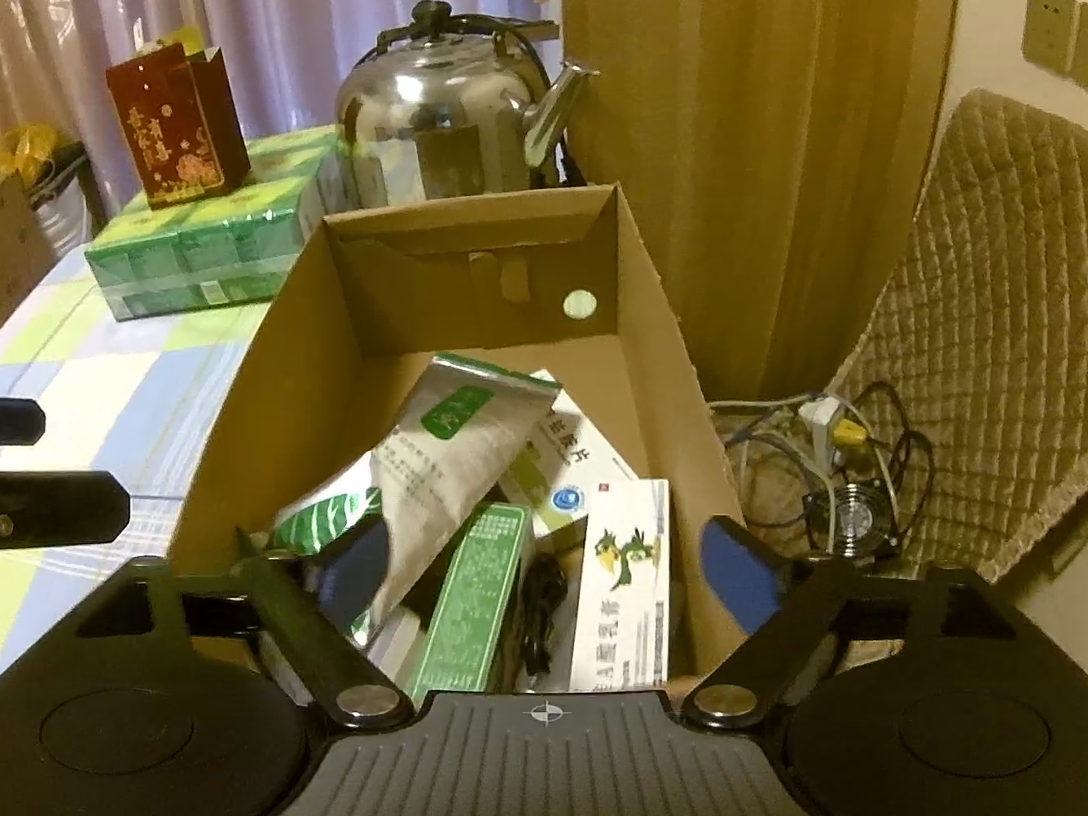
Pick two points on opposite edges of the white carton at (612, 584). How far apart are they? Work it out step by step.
Real size ≈ 4.0 cm
Edge pixels: (579, 582), (669, 588)
Size in the image = √((669 − 579)² + (588 − 582)²) = 90 px
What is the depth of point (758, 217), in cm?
75.5
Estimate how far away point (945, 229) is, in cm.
59.0
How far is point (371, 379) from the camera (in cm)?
46.5
